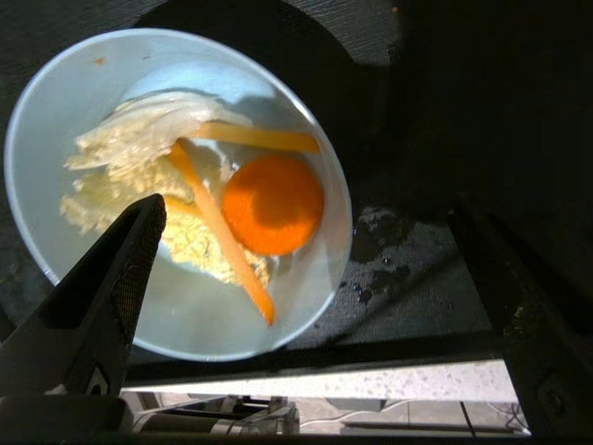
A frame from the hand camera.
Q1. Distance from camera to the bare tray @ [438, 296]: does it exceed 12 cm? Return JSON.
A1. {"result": true}

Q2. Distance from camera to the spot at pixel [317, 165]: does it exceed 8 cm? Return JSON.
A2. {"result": true}

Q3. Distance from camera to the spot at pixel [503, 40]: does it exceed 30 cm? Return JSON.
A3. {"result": false}

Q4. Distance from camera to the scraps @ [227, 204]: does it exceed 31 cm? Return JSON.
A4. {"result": false}

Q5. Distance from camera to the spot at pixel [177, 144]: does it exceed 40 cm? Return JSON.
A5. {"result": false}

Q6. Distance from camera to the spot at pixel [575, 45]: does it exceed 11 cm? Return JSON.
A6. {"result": true}

